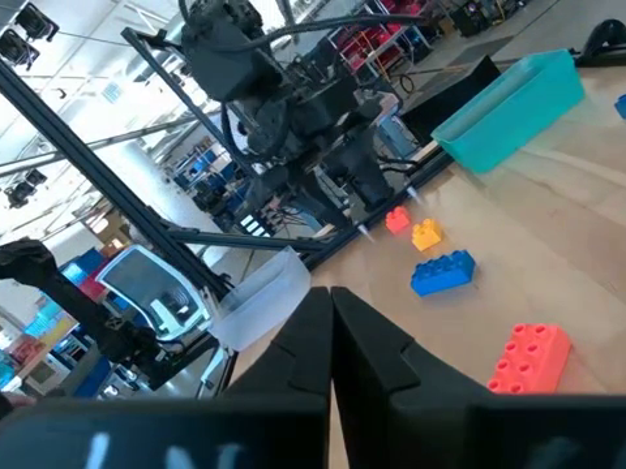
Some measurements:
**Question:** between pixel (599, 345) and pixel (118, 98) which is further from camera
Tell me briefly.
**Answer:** Pixel (118, 98) is further.

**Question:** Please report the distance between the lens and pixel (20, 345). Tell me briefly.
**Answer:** Approximately 328 cm.

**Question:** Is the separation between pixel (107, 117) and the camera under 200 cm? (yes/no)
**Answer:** No

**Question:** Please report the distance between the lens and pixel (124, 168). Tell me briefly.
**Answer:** It's roughly 407 cm from the lens.

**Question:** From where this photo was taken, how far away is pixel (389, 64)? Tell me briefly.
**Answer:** Roughly 557 cm.

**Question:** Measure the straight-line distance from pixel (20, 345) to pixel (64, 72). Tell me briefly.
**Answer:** Just about 241 cm.

